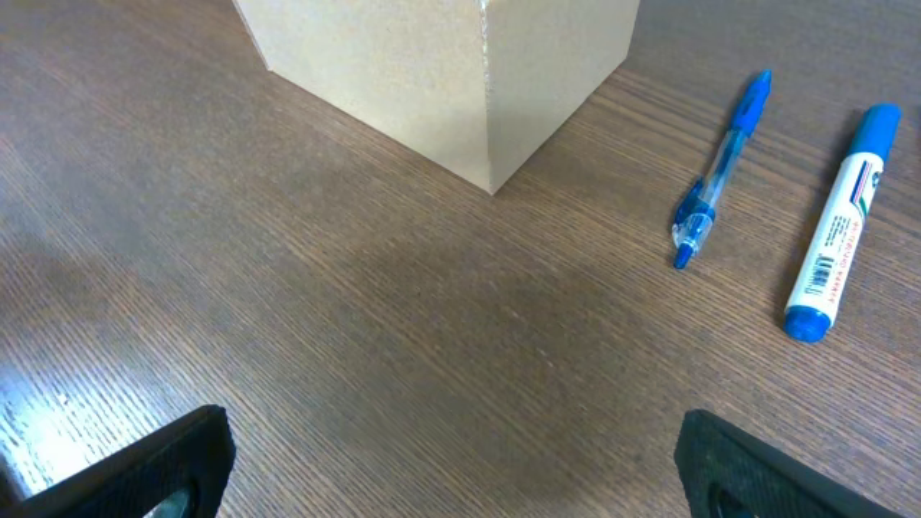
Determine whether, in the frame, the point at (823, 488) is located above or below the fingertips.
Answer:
below
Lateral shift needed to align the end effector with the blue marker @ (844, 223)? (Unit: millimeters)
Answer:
163 mm to the right
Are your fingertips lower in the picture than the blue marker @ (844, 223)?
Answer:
yes
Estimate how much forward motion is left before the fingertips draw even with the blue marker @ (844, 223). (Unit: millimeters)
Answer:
roughly 113 mm
